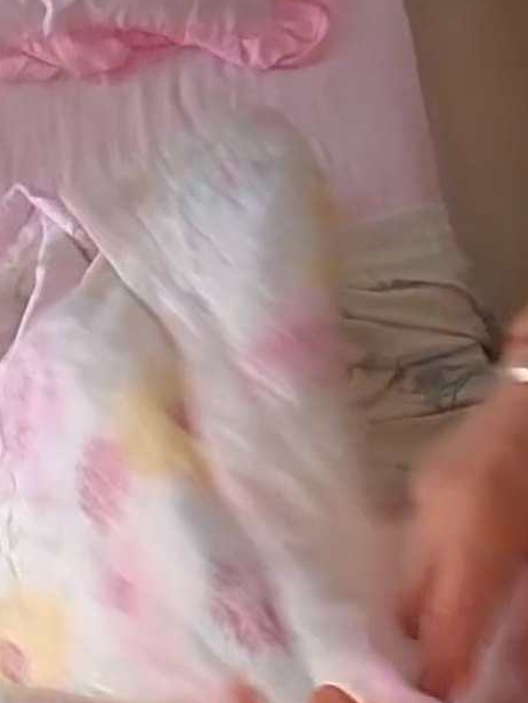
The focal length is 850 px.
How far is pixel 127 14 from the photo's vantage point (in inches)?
39.62

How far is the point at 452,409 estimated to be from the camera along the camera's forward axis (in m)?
0.906

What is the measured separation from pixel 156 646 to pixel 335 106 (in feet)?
2.502

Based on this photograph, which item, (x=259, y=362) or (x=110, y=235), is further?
(x=110, y=235)

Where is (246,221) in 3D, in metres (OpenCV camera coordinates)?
(-0.013, -0.097, 0.626)

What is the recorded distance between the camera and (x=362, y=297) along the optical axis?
94.0 cm

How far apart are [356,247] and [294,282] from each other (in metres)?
0.422

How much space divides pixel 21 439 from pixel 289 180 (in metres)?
0.284

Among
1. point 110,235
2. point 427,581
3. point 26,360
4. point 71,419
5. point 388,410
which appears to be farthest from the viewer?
point 388,410

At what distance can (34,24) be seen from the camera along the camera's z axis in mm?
991

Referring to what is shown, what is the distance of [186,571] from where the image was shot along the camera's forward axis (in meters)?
0.419

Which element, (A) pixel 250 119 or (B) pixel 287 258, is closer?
(B) pixel 287 258

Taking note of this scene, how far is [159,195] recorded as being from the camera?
0.712m

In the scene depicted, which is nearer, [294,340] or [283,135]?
[294,340]

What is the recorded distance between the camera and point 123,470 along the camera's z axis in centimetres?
49.7

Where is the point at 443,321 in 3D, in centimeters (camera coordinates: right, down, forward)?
(19.5, -3.5, 93.8)

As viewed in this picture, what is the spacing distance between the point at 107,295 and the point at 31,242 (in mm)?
345

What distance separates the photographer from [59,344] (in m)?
0.630

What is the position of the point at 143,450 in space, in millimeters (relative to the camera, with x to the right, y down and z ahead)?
(-69, 55, 490)

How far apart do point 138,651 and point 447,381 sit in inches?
20.30

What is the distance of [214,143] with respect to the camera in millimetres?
722

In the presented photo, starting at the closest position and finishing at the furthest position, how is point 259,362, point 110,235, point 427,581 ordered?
1. point 427,581
2. point 259,362
3. point 110,235
